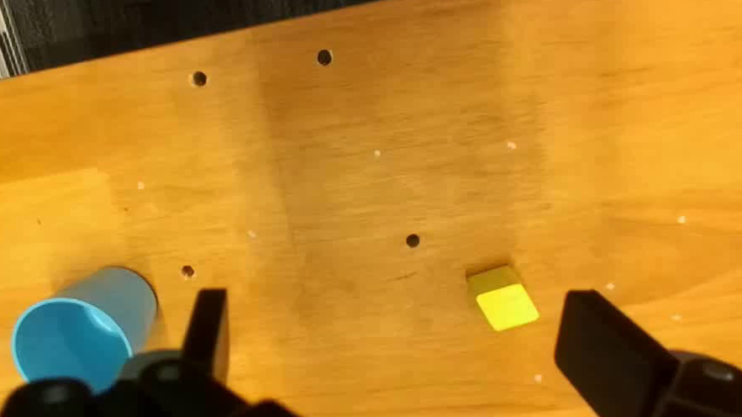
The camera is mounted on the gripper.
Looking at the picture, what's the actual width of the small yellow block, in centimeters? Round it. 3 cm
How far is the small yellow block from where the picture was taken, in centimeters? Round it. 40 cm
